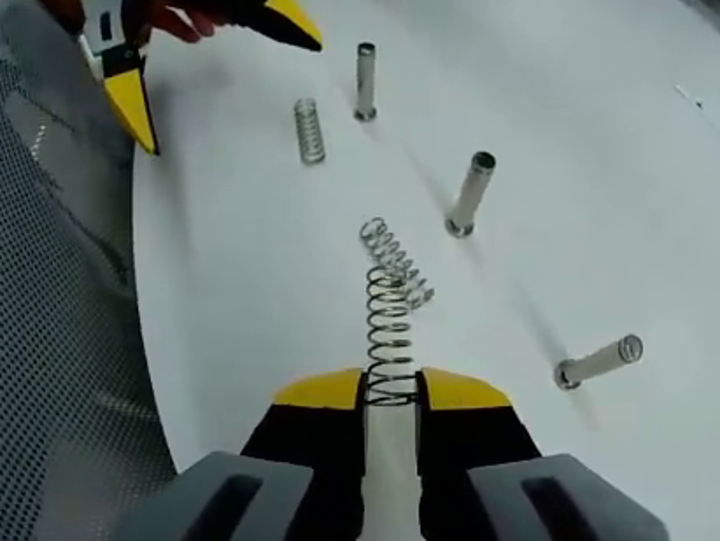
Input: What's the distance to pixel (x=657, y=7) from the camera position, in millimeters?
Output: Around 443 millimeters.
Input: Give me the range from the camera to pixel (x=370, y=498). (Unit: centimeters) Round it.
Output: Around 15 centimeters.
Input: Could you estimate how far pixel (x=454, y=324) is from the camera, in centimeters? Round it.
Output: Around 18 centimeters.
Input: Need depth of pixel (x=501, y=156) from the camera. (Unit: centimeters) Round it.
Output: Around 23 centimeters.
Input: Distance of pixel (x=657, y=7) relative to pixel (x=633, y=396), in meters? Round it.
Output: Around 0.84 meters.
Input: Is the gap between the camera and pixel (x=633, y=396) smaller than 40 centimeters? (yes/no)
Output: Yes.
